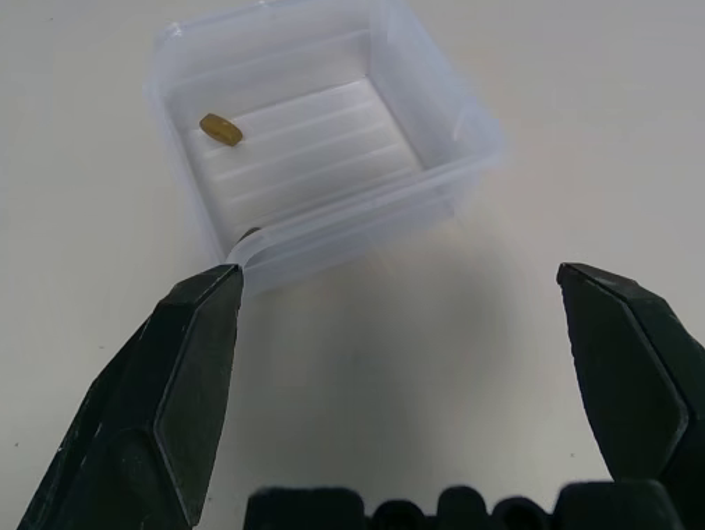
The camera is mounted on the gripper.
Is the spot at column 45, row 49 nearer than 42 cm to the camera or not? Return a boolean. True
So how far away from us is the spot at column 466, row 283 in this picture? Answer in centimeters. Looks like 21.0 cm.
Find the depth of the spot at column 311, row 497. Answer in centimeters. Depth: 6.1 cm.
